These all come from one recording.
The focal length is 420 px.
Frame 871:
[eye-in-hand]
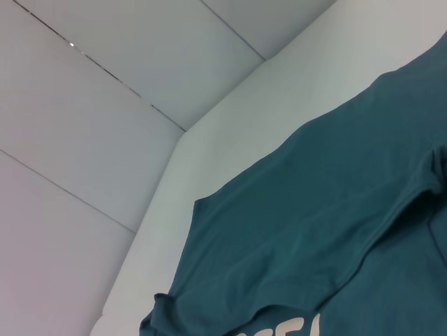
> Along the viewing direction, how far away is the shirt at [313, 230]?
18.7 in
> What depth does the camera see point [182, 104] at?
47.8 in
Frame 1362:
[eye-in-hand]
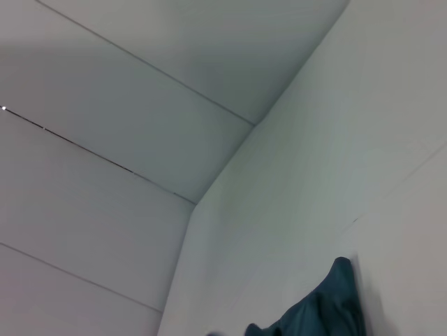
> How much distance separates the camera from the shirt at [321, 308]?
15.5 in
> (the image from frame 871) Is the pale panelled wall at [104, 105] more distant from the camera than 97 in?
no
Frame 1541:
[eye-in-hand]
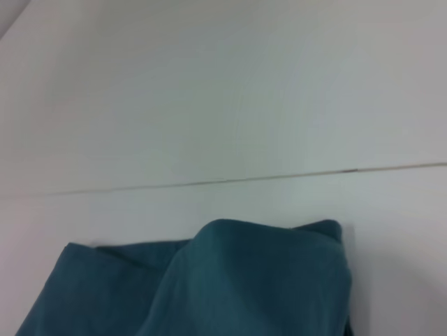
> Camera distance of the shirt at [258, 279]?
9.4 in
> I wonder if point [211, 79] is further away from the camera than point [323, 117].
yes
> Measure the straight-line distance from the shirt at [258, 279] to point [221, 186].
5.5 in
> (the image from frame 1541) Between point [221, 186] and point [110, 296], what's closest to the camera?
point [110, 296]
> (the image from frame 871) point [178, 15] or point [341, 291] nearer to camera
point [341, 291]
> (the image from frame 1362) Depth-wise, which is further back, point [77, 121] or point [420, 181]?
point [77, 121]
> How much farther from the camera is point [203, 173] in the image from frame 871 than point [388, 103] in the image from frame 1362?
15.0 in
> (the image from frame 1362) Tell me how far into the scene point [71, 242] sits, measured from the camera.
42.6 in
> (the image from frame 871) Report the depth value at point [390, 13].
25.8 in
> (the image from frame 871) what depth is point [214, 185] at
32.3 in
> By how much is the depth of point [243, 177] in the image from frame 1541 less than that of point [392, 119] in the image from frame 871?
4.8 in
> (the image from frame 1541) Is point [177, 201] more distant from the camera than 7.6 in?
yes
